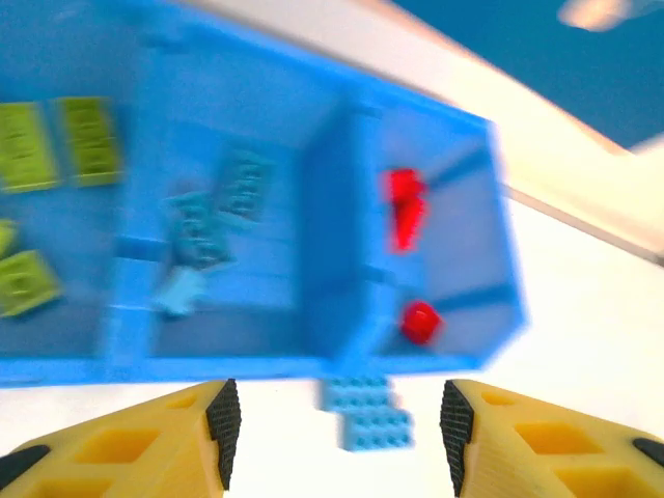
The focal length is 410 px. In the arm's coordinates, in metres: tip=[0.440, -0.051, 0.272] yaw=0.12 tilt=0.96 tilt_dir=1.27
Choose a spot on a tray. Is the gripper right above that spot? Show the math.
Tray: at (327, 208)
Where the gripper would land: (168, 411)
Error right in the image ≈ 0.094 m
Error up in the image ≈ 0.157 m
Image right, in the arm's axes = (cos(yaw), sin(yaw)) = (cos(0.12), sin(0.12)) = (0.993, 0.120)
Image up, in the arm's axes = (-sin(yaw), cos(yaw)) = (-0.120, 0.993)
Move = error right × image right + error up × image up = 0.094 × (0.993, 0.120) + 0.157 × (-0.120, 0.993) = (0.075, 0.167) m
New position = tip + move = (0.440, -0.051) + (0.075, 0.167) = (0.515, 0.116) m
Distance to move = √(0.075² + 0.167²) = 0.183 m
Lined up (within 0.02 m)? 0.183 ≥ 0.02, so no
